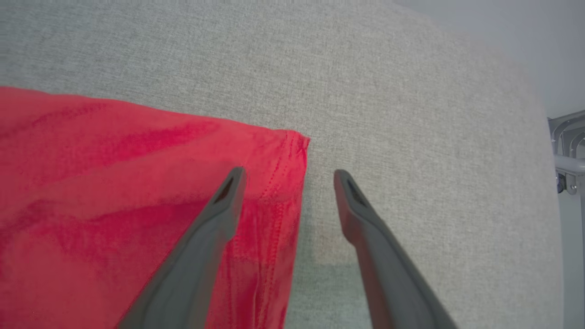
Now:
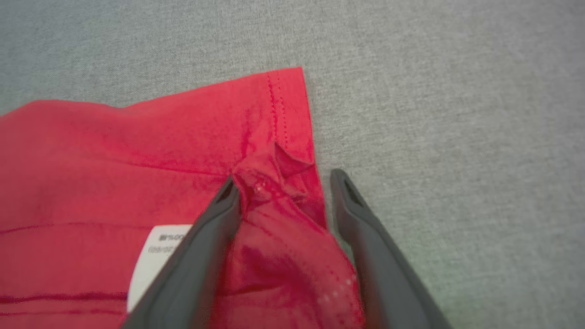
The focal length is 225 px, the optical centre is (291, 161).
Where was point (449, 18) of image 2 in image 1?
[417, 200]
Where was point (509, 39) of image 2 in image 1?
[446, 231]
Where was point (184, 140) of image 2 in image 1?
hidden
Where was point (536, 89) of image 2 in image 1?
[446, 275]
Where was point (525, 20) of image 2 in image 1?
[463, 217]
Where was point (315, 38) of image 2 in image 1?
[322, 185]
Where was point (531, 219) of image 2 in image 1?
out of view
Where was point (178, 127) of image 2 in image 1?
hidden
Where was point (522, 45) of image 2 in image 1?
[452, 238]
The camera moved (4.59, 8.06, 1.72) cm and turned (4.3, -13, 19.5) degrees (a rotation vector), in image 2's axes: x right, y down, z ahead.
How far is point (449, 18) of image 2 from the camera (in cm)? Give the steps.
Same point in image 1: (417, 200)
Lens distortion: too large to triangulate
Depth by eye ≈ 12.0 cm
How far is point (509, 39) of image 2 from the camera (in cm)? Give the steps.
Same point in image 1: (446, 231)
Lens distortion: too large to triangulate
Depth by eye ≈ 11.3 cm
